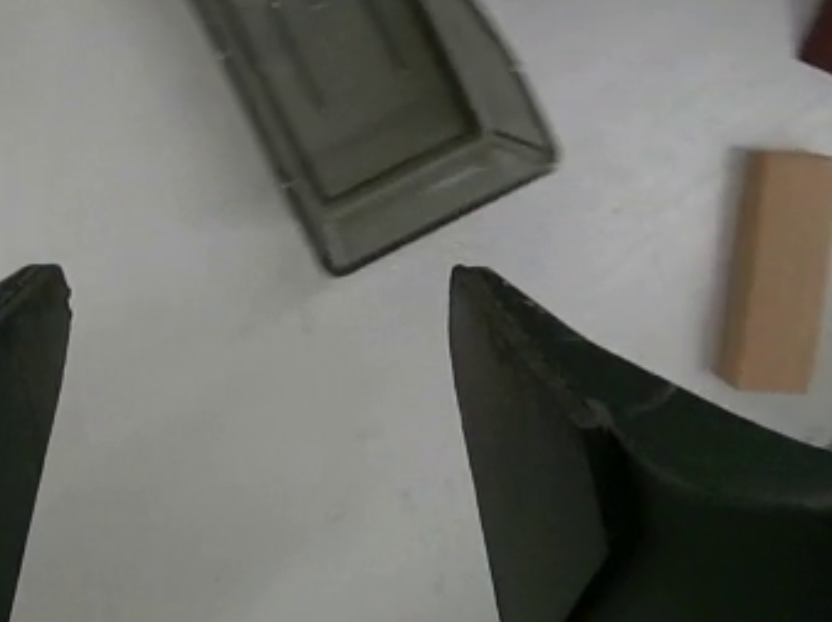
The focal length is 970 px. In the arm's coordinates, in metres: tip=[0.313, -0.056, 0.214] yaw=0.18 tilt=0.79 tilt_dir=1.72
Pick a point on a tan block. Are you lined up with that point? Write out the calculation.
Tan block: at (783, 248)
Going straight down, the gripper lands at: (256, 171)
Error right in the picture ≈ 0.193 m
Error up in the picture ≈ -0.030 m
Picture right, in the arm's axes = (cos(yaw), sin(yaw)) = (cos(0.18), sin(0.18)) = (0.984, 0.179)
Picture up, in the arm's axes = (-sin(yaw), cos(yaw)) = (-0.179, 0.984)
Move = error right * picture right + error up * picture up = 0.193 * (0.984, 0.179) + (-0.030) * (-0.179, 0.984) = (0.195, 0.005) m
New position = tip + move = (0.313, -0.056) + (0.195, 0.005) = (0.508, -0.051) m
Distance to move = sqrt(0.195^2 + 0.005^2) = 0.195 m
Lined up (within 0.02 m)? 0.195 >= 0.02, so no
